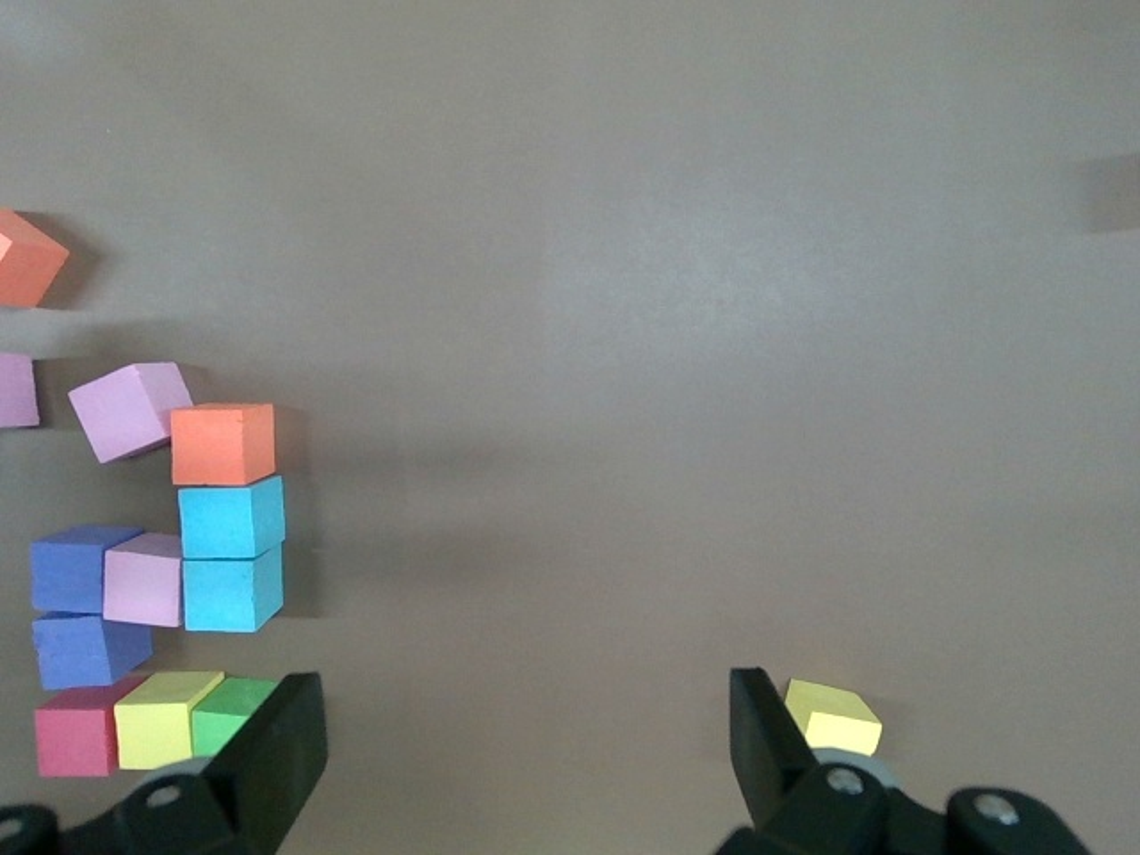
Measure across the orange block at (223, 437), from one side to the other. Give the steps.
Actual span ≈ 6.5 cm
Edges: (223, 405), (223, 485)
Apparent span = 485 - 405 = 80 px
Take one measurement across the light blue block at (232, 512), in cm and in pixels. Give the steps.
Actual span ≈ 6.0 cm
Edges: (230, 487), (236, 558)
Apparent span = √((236 - 230)² + (558 - 487)²) = 71 px
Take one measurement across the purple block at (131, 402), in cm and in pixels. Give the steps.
Actual span ≈ 6.8 cm
Edges: (118, 369), (151, 450)
Apparent span = √((151 - 118)² + (450 - 369)²) = 87 px
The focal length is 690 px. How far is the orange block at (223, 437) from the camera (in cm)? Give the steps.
Depth = focal length · actual span / apparent span = 690 · 6.5 / 80 = 56.1 cm
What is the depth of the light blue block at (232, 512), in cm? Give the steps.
Depth = focal length · actual span / apparent span = 690 · 6.0 / 71 = 58.3 cm
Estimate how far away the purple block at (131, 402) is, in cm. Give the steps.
Depth = focal length · actual span / apparent span = 690 · 6.8 / 87 = 53.9 cm
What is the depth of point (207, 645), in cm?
63.7
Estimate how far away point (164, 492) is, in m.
0.622
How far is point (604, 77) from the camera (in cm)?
57.5
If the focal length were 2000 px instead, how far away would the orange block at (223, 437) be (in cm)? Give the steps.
Depth = focal length · actual span / apparent span = 2000 · 6.5 / 80 = 162.5 cm
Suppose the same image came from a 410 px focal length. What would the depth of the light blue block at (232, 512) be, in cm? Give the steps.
Depth = focal length · actual span / apparent span = 410 · 6.0 / 71 = 34.6 cm
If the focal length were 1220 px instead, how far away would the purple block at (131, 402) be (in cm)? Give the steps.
Depth = focal length · actual span / apparent span = 1220 · 6.8 / 87 = 95.4 cm
